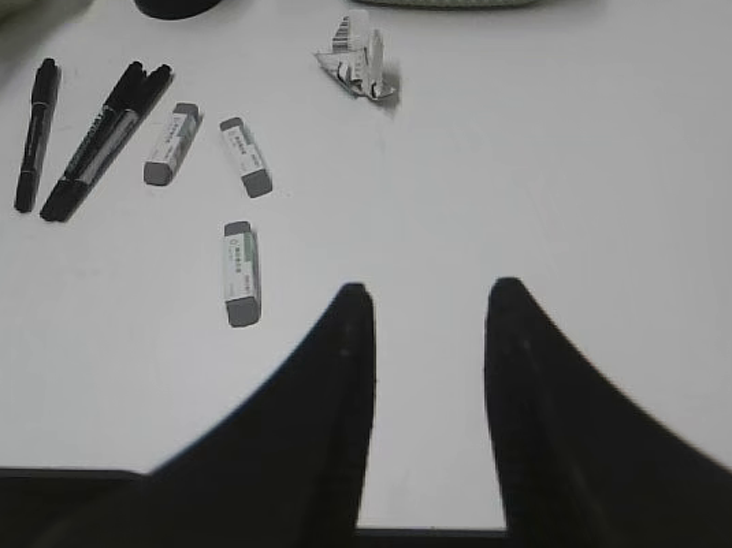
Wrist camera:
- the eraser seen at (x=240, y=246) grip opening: 1.8 centimetres.
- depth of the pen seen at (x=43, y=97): 45.3 centimetres.
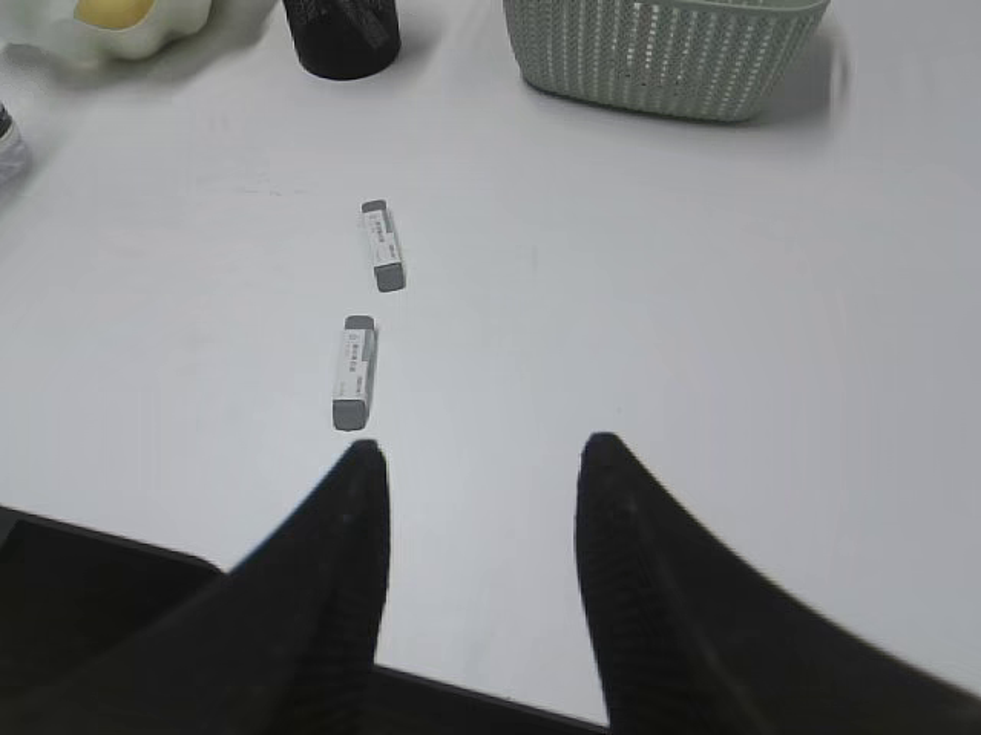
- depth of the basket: 43.7 centimetres.
